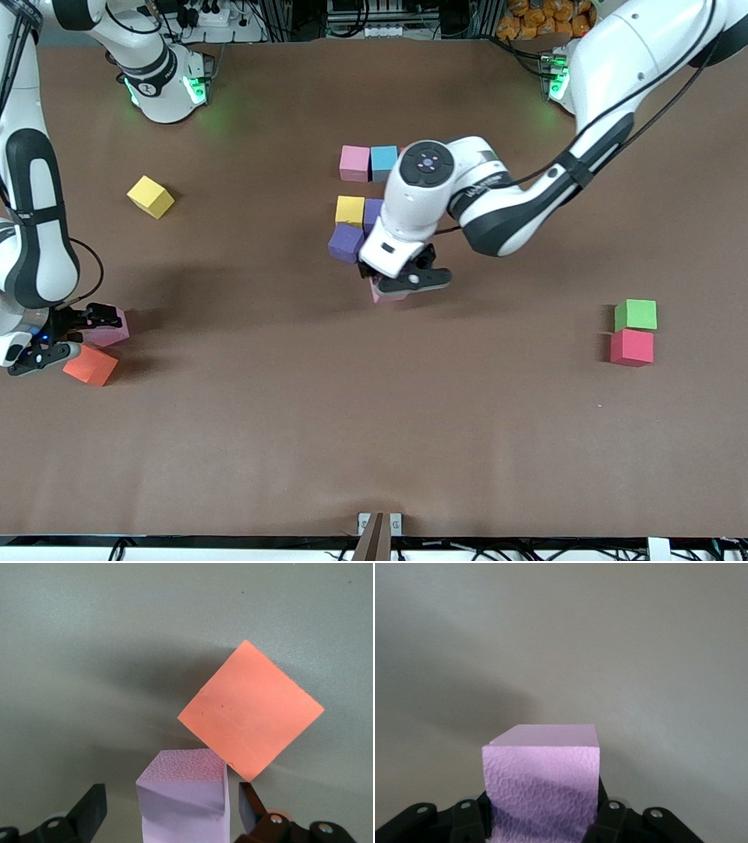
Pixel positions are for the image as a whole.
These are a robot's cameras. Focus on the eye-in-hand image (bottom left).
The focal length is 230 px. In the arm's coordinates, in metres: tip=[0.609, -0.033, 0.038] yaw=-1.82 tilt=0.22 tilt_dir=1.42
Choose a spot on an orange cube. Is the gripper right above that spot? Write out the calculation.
Orange cube: pixel (250, 710)
Going straight down, the gripper lands at: (172, 786)
Error right in the picture ≈ 0.053 m
Error up in the picture ≈ 0.061 m
Picture right, in the arm's axes = (cos(yaw), sin(yaw)) = (cos(-1.82), sin(-1.82)) = (-0.247, -0.969)
Picture up, in the arm's axes = (-sin(yaw), cos(yaw)) = (0.969, -0.247)
Move = error right × picture right + error up × picture up = 0.053 × (-0.247, -0.969) + 0.061 × (0.969, -0.247) = (0.046, -0.066) m
New position = tip + move = (0.609, -0.033) + (0.046, -0.066) = (0.655, -0.099) m
Length of the move = √(0.046² + (-0.066)²) = 0.080 m
Lined up (within 0.02 m)? 0.080 ≥ 0.02, so no
